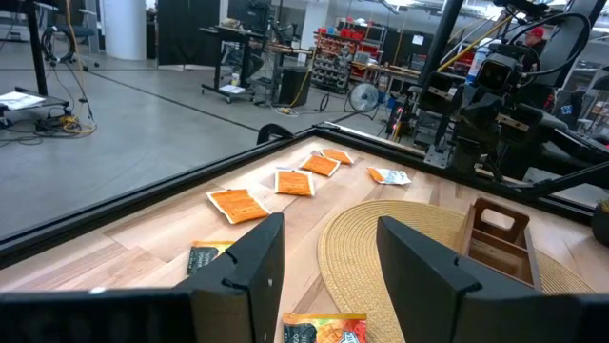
Along the hand's own axes, what displacement gets it to the wooden tray near (498, 246), in m? Answer: Right 0.196 m, down 0.131 m, forward 0.189 m
